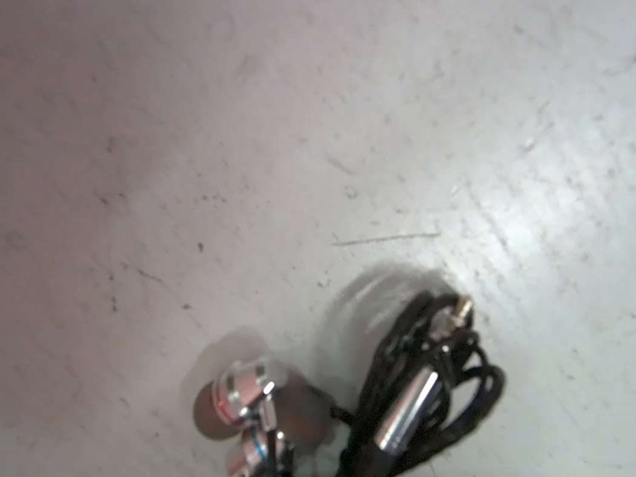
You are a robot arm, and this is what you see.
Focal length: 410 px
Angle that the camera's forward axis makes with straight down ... 10°
